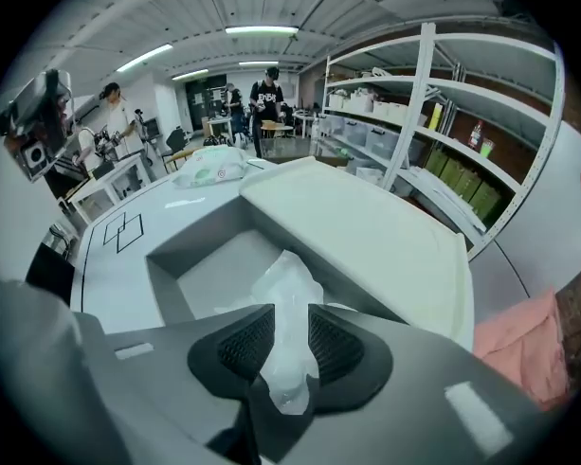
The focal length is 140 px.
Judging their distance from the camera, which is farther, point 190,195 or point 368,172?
point 368,172

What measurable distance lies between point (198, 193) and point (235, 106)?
412.9 cm

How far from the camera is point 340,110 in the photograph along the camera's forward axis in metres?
1.732

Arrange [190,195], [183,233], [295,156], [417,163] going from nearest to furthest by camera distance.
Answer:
[183,233]
[190,195]
[295,156]
[417,163]

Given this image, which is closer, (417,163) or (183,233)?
(183,233)

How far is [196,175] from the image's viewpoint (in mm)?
296

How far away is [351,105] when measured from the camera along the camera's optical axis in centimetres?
149.5

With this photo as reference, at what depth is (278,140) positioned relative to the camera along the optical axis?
1.192 meters

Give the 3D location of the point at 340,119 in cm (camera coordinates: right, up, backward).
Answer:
(72.3, 163.3, -169.1)

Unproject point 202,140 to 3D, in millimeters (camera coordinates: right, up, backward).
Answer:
(-2832, 2944, -3709)

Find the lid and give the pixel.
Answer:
[368, 232]

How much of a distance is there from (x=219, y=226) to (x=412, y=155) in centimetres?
198.9

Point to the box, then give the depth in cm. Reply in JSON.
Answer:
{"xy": [192, 238], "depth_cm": 21.3}

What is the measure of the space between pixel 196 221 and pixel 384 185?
163.8cm

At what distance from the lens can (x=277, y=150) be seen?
98.0 centimetres

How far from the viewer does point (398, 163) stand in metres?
1.080

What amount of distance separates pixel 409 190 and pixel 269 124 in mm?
2165

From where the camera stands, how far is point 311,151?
3.262 feet

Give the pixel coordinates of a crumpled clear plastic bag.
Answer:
(287,286)

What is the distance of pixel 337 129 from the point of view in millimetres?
1870
